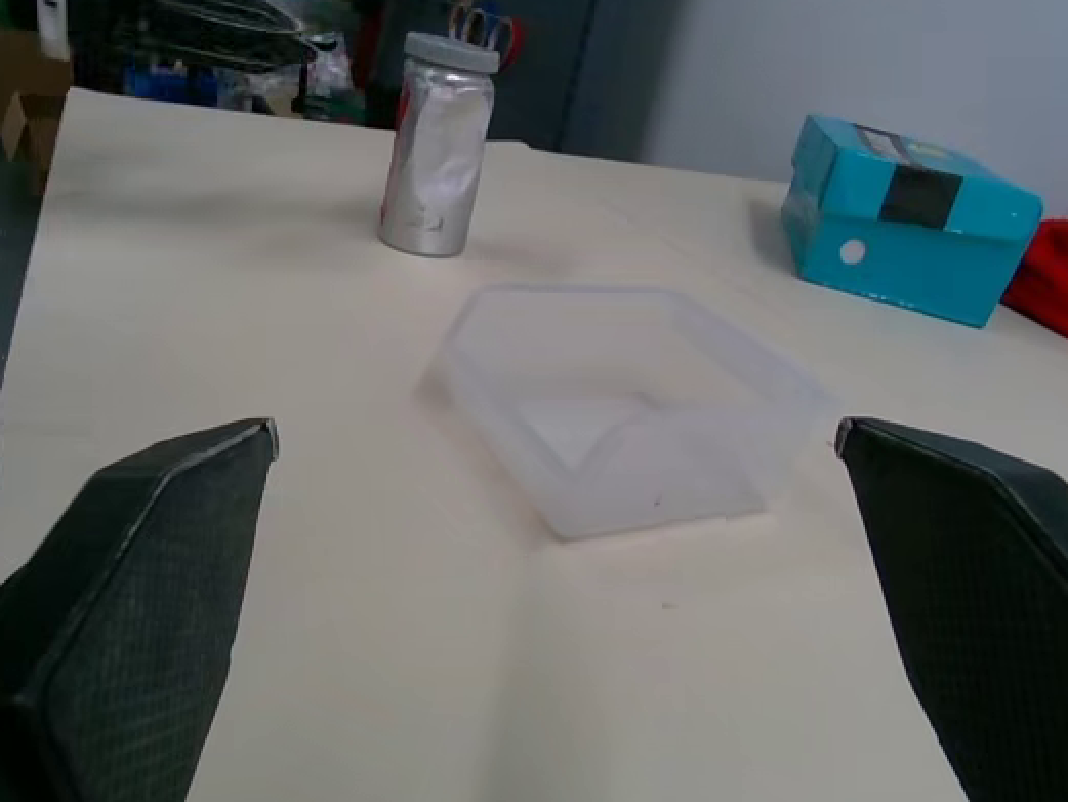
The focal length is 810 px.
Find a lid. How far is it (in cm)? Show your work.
Location: (443, 52)
Edges: (407, 43), (499, 63)
Apparent size = sqrt((499 - 407)^2 + (63 - 43)^2) = 94 px
Actual size ≈ 5.1 cm
Depth = focal length * actual size / apparent size = 810 * 5.1 / 94 = 43.9 cm
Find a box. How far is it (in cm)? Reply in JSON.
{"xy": [894, 218], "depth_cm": 60.6}
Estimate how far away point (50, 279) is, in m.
0.35
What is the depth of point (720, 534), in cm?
29.0
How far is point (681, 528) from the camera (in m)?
0.29
